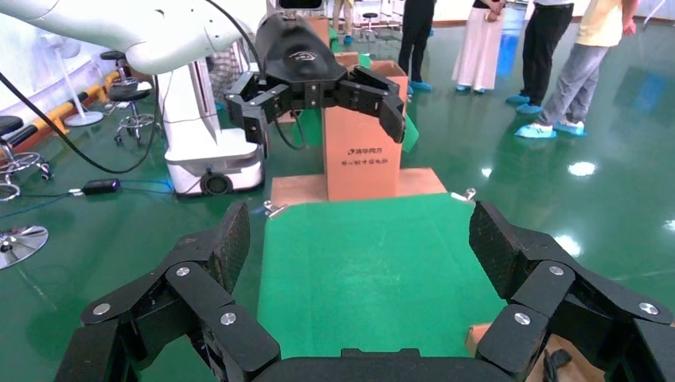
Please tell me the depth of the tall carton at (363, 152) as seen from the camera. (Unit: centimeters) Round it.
163 centimetres
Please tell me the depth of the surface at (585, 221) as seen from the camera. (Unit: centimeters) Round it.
184 centimetres
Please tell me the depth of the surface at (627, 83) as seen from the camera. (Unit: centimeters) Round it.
366 centimetres
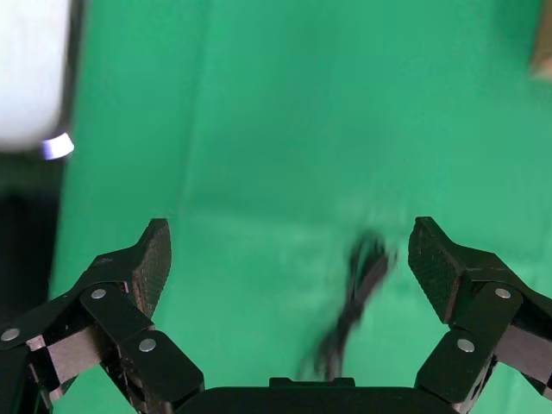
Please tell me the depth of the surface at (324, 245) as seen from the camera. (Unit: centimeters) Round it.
33 centimetres
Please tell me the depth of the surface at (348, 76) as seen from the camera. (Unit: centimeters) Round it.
32 centimetres
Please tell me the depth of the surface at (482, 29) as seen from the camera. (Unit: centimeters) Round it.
33 centimetres
